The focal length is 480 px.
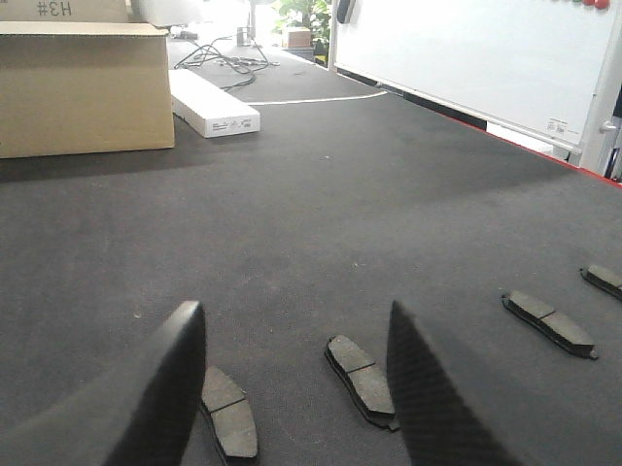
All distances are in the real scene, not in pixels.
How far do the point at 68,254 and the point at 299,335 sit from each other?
33.7cm

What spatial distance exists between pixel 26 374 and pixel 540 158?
3.385 ft

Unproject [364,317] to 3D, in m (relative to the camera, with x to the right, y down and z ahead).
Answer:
(0.075, 0.119, 0.538)

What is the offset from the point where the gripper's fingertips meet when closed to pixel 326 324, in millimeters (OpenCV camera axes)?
(30, 93, 405)

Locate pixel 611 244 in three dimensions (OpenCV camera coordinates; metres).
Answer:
(0.465, 0.047, 0.713)

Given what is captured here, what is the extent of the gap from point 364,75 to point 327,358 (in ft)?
4.911

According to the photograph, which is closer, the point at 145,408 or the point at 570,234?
the point at 145,408

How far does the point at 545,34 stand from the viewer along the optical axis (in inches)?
42.12

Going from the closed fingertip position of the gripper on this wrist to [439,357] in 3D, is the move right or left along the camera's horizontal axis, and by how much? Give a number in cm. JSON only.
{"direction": "right", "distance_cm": 2.6}

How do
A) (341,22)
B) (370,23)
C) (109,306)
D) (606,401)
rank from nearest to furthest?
1. (606,401)
2. (109,306)
3. (370,23)
4. (341,22)

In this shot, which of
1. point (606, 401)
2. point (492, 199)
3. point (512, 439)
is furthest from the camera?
point (492, 199)

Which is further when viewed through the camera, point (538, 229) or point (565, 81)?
point (565, 81)

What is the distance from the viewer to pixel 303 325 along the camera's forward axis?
52.2 centimetres

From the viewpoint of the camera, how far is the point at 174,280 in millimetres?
590

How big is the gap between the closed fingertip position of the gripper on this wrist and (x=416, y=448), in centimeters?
3.7

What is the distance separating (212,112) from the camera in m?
1.131

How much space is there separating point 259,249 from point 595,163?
0.778 m

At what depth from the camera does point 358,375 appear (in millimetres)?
446

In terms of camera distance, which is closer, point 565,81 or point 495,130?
point 565,81

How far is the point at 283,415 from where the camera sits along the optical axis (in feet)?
1.368

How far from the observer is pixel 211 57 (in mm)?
2127

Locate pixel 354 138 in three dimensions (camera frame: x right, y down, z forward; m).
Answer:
(0.135, -0.179, 1.151)

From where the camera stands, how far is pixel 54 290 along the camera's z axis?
56.3 centimetres

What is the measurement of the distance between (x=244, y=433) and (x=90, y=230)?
43.2 centimetres

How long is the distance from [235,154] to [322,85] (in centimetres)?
78.8

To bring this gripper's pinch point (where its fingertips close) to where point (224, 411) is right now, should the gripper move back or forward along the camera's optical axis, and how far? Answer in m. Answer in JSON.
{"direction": "forward", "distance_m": 0.282}

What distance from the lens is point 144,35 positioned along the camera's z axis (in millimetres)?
813
